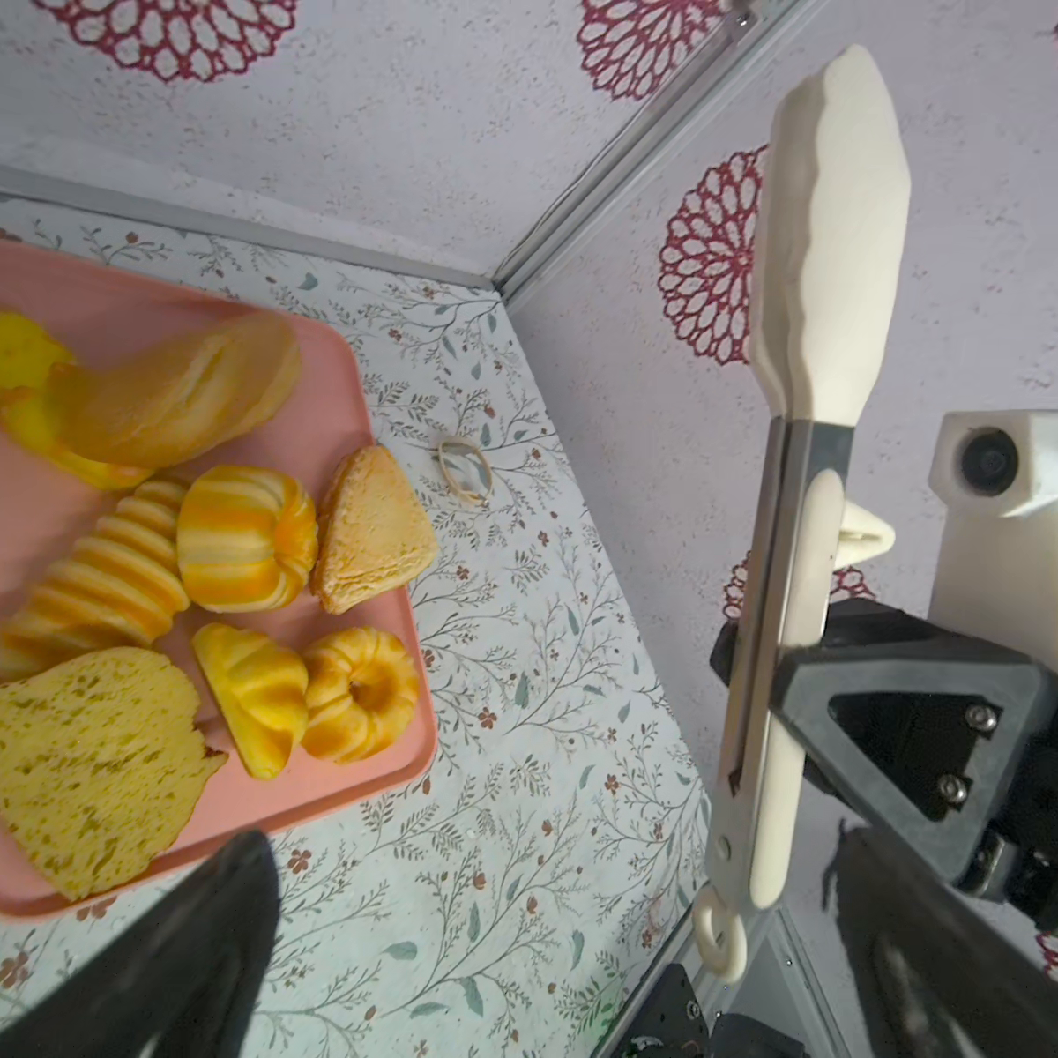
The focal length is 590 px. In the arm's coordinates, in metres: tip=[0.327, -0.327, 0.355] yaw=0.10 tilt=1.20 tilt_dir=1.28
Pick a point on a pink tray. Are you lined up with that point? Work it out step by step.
Pink tray: pixel (23, 509)
Where the gripper would land if lowered vertically: (88, 918)
Offset right in the picture: about -0.100 m
Offset up in the picture: about 0.188 m
Picture right, in the arm's axes = (cos(yaw), sin(yaw)) = (cos(0.10), sin(0.10)) = (0.995, 0.100)
Picture up, in the arm's axes = (-sin(yaw), cos(yaw)) = (-0.100, 0.995)
Move = offset right * picture right + offset up * picture up = -0.100 * (0.995, 0.100) + 0.188 * (-0.100, 0.995) = (-0.118, 0.177) m
New position = tip + move = (0.327, -0.327) + (-0.118, 0.177) = (0.209, -0.150) m
Length of the move = sqrt((-0.118)^2 + 0.177^2) = 0.213 m
Lined up (within 0.02 m)? 0.213 >= 0.02, so no
